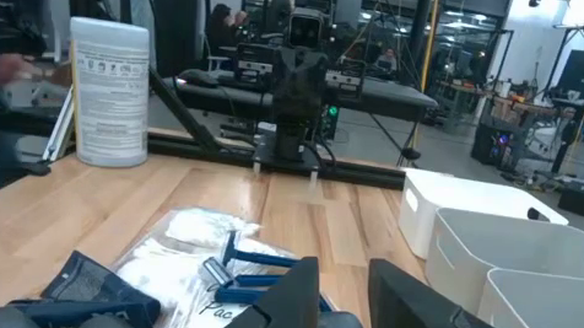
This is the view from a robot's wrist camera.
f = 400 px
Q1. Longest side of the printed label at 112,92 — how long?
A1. That's around 158 millimetres.

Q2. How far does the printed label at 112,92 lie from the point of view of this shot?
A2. Estimated at 557 millimetres.

